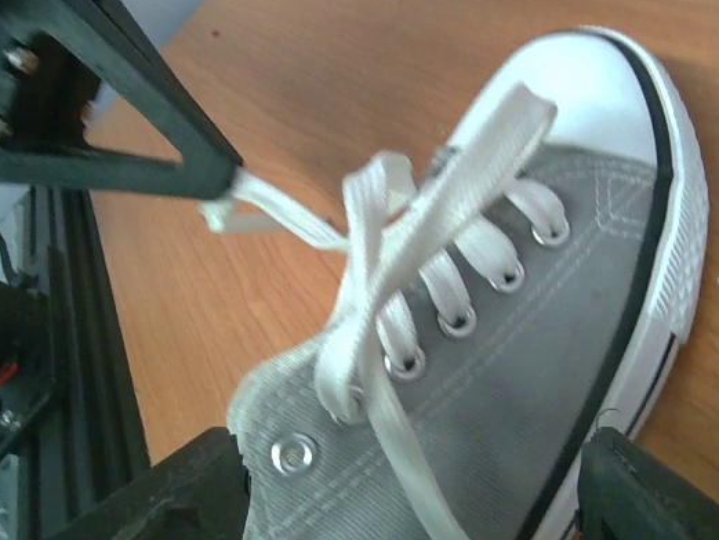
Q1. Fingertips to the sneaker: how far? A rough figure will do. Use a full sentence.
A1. The sneaker lies roughly 5 cm from the fingertips.

